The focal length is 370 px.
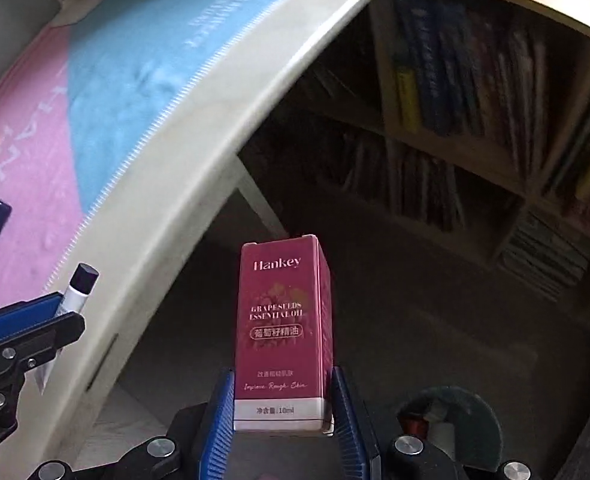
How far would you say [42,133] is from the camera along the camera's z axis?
0.33 metres

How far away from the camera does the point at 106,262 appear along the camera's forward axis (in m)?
0.23

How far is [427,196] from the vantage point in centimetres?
84.9

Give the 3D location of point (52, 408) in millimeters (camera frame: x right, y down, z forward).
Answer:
(-172, 114, 197)

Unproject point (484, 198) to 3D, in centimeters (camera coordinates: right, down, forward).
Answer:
(52.4, -12.9, 92.0)

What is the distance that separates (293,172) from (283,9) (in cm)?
58.7

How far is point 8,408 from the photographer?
0.10 m

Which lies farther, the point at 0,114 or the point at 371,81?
the point at 371,81

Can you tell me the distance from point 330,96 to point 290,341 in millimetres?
677

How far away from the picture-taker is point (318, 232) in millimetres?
1038

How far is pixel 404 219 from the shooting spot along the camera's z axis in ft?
3.23

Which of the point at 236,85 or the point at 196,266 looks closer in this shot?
the point at 236,85

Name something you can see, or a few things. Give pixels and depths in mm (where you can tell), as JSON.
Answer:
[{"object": "tube", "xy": [78, 286], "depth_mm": 166}, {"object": "dark red carton", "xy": [286, 334], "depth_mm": 114}, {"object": "trash bin", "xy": [459, 419]}]

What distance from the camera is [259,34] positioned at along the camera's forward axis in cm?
28.9

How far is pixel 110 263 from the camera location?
8.98 inches

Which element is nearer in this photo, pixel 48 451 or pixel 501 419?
pixel 48 451

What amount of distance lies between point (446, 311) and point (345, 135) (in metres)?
0.50

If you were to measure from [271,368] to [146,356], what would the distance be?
1.02 metres
